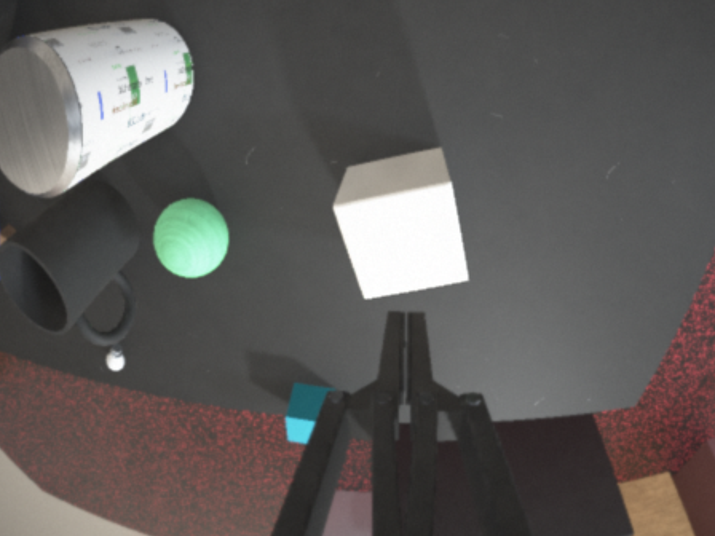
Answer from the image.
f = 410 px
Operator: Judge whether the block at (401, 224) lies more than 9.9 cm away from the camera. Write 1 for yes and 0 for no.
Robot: 1
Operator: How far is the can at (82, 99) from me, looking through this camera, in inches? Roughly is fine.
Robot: Estimated at 5 in.
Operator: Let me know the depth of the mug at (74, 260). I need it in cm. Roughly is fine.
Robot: Approximately 21 cm.
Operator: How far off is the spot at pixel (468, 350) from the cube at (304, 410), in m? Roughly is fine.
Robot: Best guess: 0.15 m.
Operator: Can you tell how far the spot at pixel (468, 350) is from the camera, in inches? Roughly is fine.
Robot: Roughly 12 in.
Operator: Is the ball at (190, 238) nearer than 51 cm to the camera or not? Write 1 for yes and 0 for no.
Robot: 1
